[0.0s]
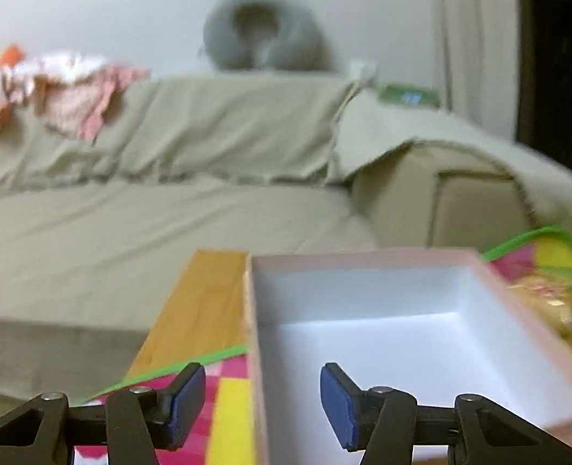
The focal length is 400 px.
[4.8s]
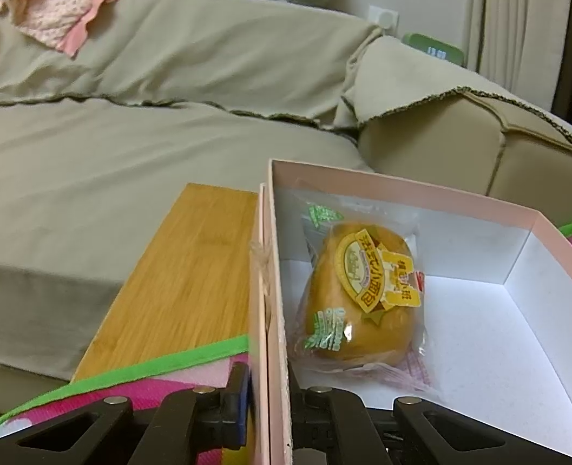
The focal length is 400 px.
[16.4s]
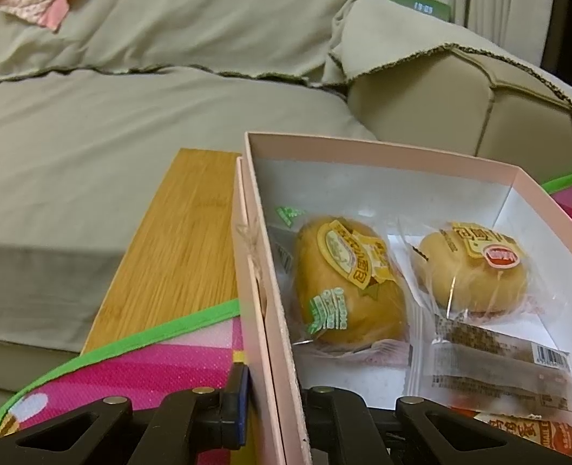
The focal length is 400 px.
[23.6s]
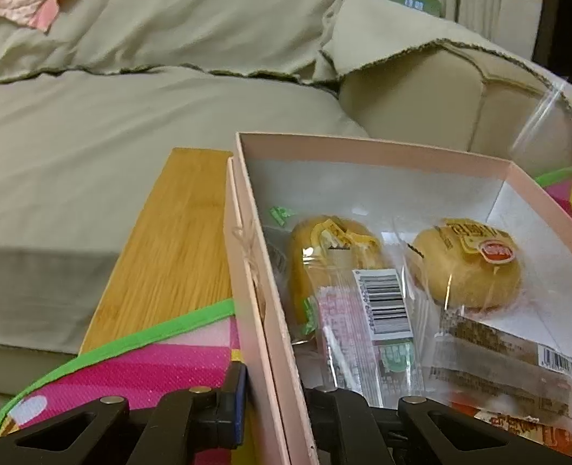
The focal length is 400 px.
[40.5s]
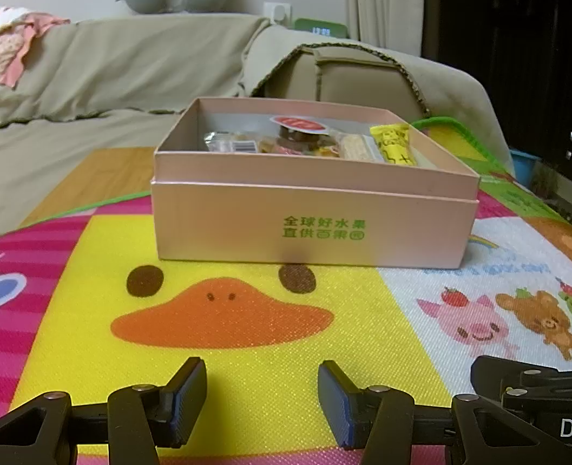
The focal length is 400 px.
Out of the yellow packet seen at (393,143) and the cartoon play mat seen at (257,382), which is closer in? The cartoon play mat.
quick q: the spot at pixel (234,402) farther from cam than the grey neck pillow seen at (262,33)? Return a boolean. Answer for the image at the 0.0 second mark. False
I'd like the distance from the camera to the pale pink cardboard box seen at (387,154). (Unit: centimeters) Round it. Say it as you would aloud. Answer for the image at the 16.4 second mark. Twenty-two centimetres.
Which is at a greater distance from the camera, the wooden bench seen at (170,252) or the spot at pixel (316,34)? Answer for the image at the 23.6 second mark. The spot at pixel (316,34).
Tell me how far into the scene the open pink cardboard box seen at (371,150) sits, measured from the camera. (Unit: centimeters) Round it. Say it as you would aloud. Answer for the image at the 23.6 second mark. Twenty-one centimetres.
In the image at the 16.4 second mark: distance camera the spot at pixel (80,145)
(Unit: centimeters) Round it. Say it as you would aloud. Forty-eight centimetres.
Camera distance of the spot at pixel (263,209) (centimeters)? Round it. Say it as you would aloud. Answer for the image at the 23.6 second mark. Twenty-one centimetres.
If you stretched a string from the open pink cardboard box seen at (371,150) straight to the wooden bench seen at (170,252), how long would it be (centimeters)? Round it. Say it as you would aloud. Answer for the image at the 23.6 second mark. Thirteen centimetres.
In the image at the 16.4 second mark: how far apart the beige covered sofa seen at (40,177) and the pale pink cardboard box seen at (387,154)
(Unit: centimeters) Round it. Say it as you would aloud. Forty-one centimetres.
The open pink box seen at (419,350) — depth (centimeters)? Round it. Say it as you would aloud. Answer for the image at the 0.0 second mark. Thirty centimetres.
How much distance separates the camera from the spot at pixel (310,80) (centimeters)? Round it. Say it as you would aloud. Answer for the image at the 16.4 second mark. Eighty-five centimetres.
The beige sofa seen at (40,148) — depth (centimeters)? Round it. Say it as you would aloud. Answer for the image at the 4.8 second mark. Fifty-four centimetres.
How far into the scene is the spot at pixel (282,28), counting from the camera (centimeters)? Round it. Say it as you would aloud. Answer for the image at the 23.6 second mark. Eighty-one centimetres.
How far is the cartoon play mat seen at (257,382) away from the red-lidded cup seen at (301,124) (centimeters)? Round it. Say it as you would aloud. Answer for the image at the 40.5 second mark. Twenty-five centimetres.
